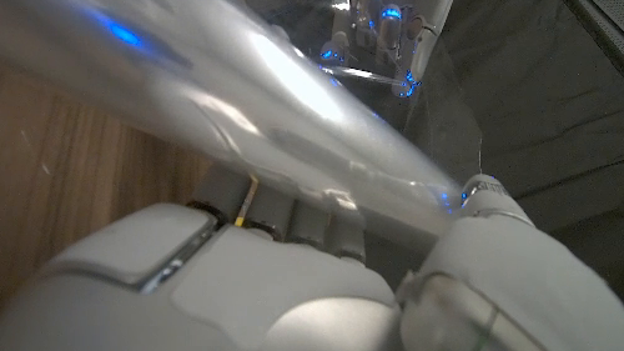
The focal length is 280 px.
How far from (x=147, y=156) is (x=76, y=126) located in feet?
0.187

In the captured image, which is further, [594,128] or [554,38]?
[554,38]

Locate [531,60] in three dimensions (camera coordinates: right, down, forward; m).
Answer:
(0.555, -0.268, 0.666)

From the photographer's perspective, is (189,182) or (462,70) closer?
(189,182)

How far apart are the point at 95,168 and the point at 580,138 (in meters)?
0.829

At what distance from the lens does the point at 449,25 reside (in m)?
0.762

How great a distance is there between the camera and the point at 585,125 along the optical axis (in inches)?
22.75

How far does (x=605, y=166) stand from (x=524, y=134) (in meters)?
0.161

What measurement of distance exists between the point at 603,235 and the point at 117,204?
766 mm

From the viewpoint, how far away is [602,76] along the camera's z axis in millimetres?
608

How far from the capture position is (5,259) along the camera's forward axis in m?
0.133

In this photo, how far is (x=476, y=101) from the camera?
659mm

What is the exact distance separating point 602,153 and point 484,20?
424mm

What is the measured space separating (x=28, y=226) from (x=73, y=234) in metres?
0.021

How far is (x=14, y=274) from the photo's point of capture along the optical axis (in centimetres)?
13.5

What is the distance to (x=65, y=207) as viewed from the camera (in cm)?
16.4

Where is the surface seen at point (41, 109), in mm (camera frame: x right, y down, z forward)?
(-150, -34, 167)

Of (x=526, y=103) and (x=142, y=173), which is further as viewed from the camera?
(x=526, y=103)

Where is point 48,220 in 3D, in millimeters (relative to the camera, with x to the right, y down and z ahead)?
(-136, 22, 154)

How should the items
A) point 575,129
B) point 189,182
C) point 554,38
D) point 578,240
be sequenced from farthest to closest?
point 554,38, point 575,129, point 578,240, point 189,182

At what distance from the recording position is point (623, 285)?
1.522ft

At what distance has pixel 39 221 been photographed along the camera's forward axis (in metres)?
0.150

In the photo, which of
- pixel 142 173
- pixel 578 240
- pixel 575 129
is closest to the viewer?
pixel 142 173
